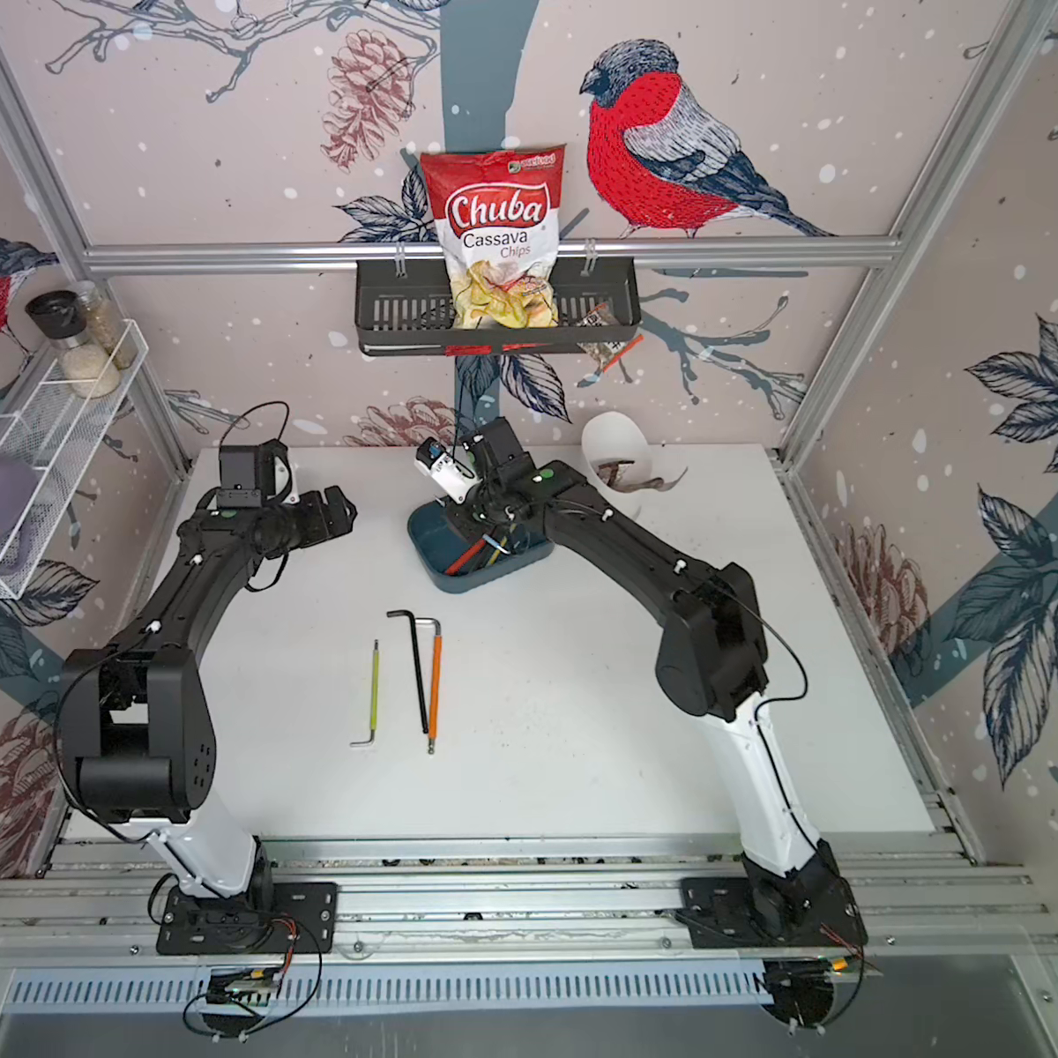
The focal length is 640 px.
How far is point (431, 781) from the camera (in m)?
0.869
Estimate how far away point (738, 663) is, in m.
0.604
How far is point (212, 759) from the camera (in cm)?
52.3
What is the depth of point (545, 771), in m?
0.865
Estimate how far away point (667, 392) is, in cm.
120.0
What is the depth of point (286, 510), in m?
0.802
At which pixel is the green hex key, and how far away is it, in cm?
(376, 659), 96.6 cm
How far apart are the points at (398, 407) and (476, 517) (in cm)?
43.8
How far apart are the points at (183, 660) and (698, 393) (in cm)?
104.3
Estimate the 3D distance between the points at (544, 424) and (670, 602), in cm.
70.7
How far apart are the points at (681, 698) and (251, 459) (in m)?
0.514
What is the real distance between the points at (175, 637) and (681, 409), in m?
1.019
